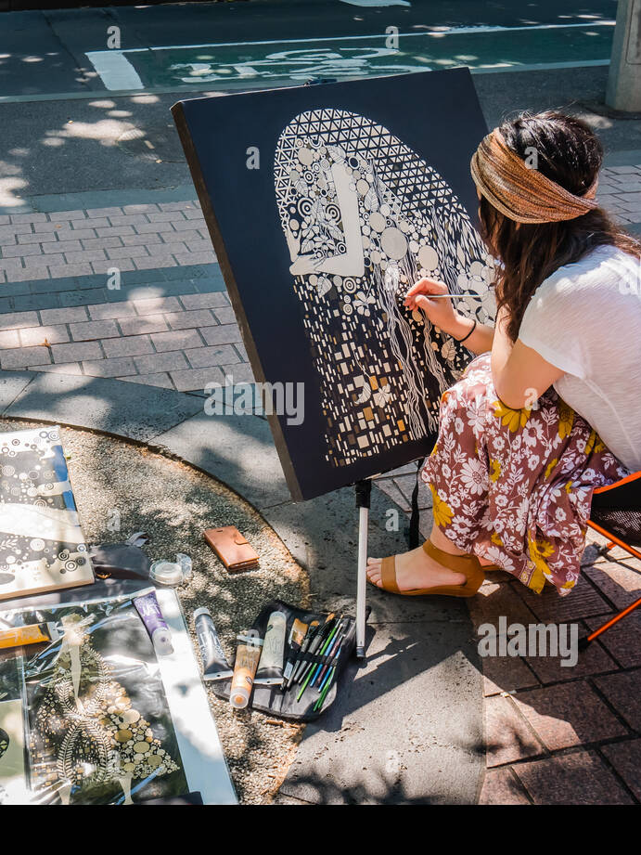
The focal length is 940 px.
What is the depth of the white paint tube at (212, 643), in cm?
285.9
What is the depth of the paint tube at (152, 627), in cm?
291.4
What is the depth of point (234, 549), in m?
3.279
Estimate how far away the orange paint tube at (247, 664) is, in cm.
278.9
